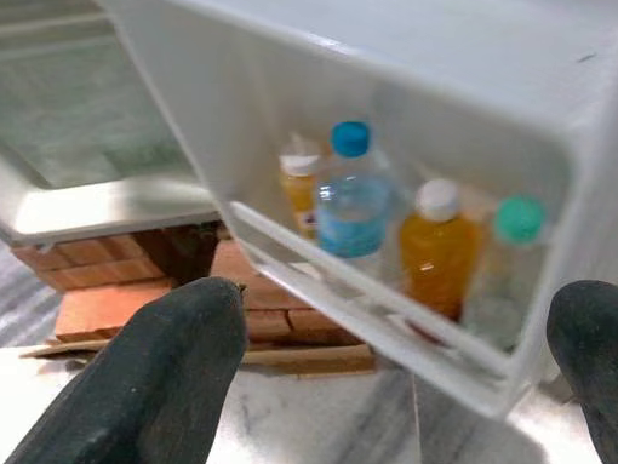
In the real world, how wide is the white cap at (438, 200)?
About 3.1 cm
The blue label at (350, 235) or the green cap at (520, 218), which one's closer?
The green cap
